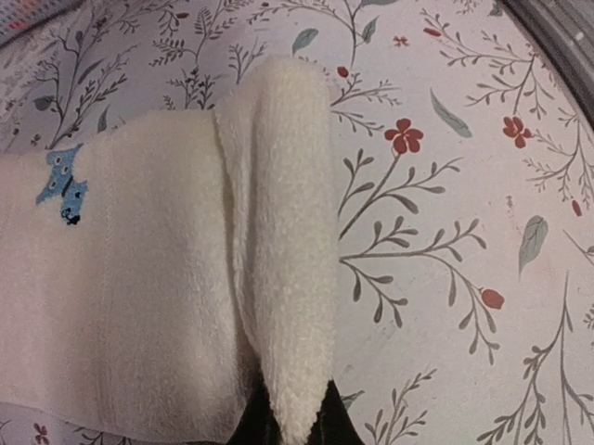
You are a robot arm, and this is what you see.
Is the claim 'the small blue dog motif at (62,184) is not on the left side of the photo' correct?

no

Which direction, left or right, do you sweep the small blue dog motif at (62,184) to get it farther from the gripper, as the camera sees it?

left

